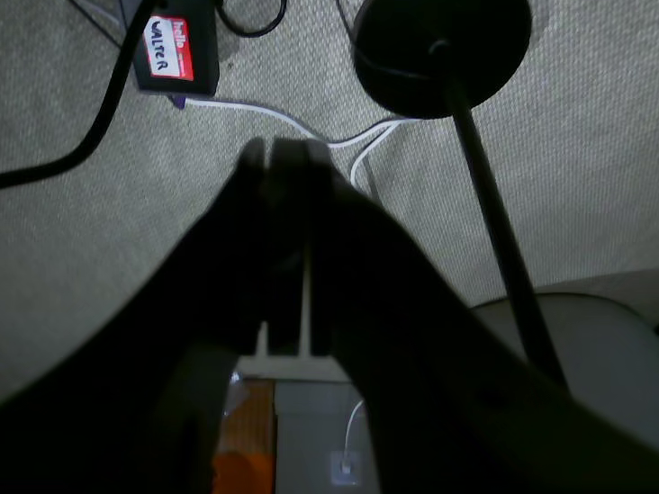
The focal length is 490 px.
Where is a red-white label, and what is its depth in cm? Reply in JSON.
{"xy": [173, 50], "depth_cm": 51.7}
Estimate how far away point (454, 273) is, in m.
1.014
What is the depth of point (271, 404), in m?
1.484
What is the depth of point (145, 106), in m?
0.685
